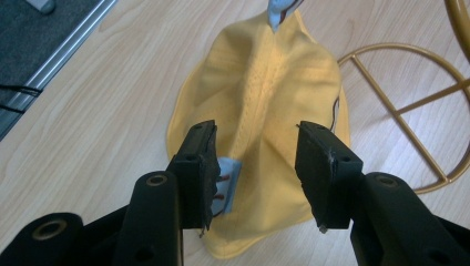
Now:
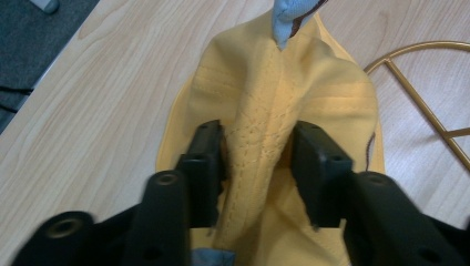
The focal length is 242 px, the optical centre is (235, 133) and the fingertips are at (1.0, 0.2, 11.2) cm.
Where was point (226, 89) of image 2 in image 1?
[232, 64]
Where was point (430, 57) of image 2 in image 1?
[385, 55]
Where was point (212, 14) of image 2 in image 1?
[215, 16]
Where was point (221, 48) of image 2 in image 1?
[229, 34]
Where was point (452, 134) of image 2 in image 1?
[401, 112]
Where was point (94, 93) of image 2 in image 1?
[113, 77]
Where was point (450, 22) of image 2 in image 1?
[400, 30]
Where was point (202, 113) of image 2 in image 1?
[212, 85]
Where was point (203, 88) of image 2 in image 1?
[214, 64]
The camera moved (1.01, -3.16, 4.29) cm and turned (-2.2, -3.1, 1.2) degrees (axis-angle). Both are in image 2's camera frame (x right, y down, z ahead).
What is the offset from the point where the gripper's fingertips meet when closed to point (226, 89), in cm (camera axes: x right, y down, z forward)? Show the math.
Same point in image 1: (232, 64)
Lens distortion: small
With the camera's turn undone = (232, 64) rotated by (2.2, 3.1, -1.2) degrees = (244, 54)
Disparity in y = 54 - 89 = -35 px
Pixels from centre = 54 - 133 = -79 px
Depth = (focal length * move down - pixels from centre * move ahead) / disparity = (242 * (-3.16) - (-79) * 4.29) / (-35) = (-764.72 - (-338.91)) / (-35) = -425.81 / (-35) = 12.2 cm
Right of the camera = (x - centre x) * depth / focal length = (226 - 235) * 12.2 / 242 = -0.5 cm
Down from the camera = (y - centre y) * depth / focal length = (89 - 133) * 12.2 / 242 = -2.2 cm
From the fingertips = (right, down, depth) - fingertips = (-0.5, -2.2, 12.2) - (1.0, 0.2, 11.2) = (-1.5, -2.4, 1.0) cm
Between the fingers? no
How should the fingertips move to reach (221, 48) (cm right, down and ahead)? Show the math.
Same point in image 1: (229, 34)
Lens distortion: small
With the camera's turn undone = (229, 34) rotated by (2.2, 3.1, -1.2) degrees = (240, 23)
Disparity in y = 23 - 48 = -25 px
Pixels from centre = 23 - 133 = -110 px
Depth = (focal length * move down - pixels from centre * move ahead) / disparity = (242 * (-3.16) - (-110) * 4.29) / (-25) = (-764.72 - (-471.9)) / (-25) = -292.82 / (-25) = 11.7 cm
Right of the camera = (x - centre x) * depth / focal length = (221 - 235) * 11.7 / 242 = -0.7 cm
Down from the camera = (y - centre y) * depth / focal length = (48 - 133) * 11.7 / 242 = -4.1 cm
From the fingertips = (right, down, depth) - fingertips = (-0.7, -4.1, 11.7) - (1.0, 0.2, 11.2) = (-1.7, -4.3, 0.5) cm
Between the fingers? no
